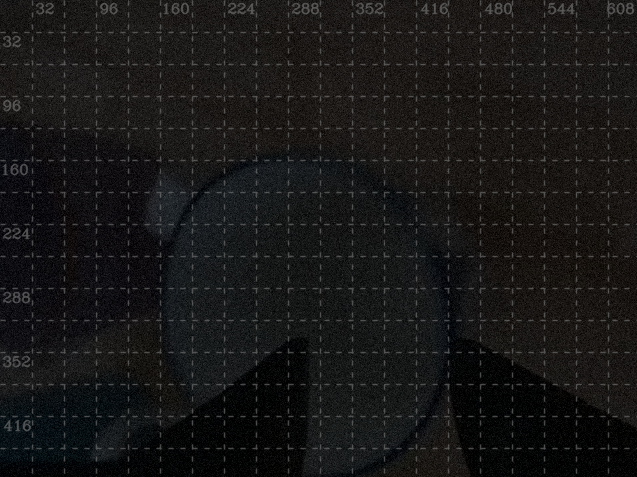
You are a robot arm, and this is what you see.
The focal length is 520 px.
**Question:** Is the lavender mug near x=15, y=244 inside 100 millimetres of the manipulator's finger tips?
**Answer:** no

